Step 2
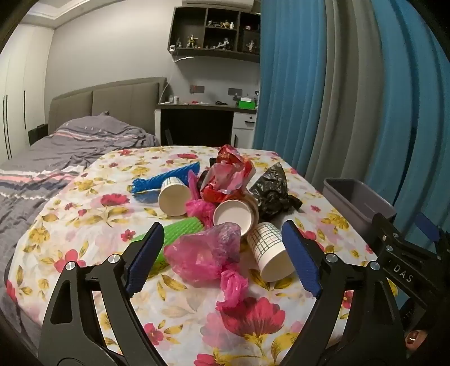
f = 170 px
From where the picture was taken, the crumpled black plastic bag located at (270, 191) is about 16 in away.
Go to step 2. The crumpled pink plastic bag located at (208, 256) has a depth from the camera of 8 in.
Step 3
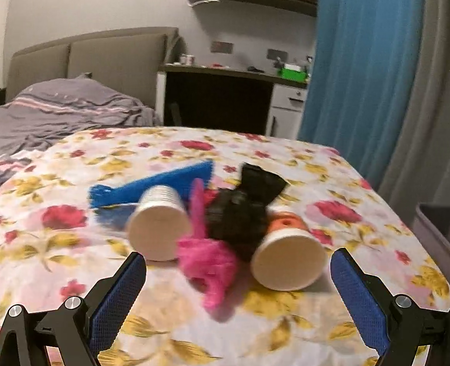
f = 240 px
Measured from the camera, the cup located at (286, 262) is 8 in away.
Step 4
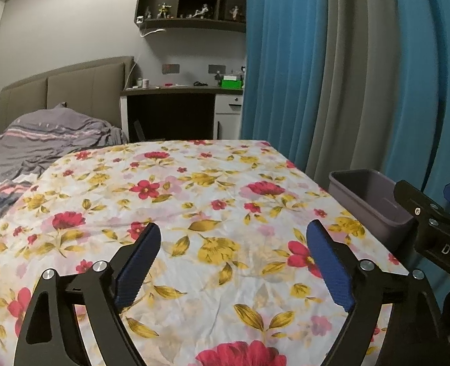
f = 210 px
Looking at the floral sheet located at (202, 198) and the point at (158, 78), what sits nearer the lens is the floral sheet located at (202, 198).
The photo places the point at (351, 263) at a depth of 3 in.
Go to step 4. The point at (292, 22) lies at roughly 28 in from the camera.
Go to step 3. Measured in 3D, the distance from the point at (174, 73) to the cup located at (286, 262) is 60 in.
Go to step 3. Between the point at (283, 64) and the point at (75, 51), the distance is 70 in.
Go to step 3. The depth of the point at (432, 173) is 17 in.
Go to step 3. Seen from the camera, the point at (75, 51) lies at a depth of 59 in.
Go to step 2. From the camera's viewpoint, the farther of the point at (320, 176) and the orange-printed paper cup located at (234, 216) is the point at (320, 176).
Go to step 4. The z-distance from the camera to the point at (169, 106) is 63 in.
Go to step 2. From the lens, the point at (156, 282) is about 8 in away.
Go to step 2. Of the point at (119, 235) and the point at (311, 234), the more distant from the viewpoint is the point at (311, 234).
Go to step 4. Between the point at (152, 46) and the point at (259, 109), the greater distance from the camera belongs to the point at (152, 46).
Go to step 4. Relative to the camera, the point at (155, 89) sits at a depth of 52 in.
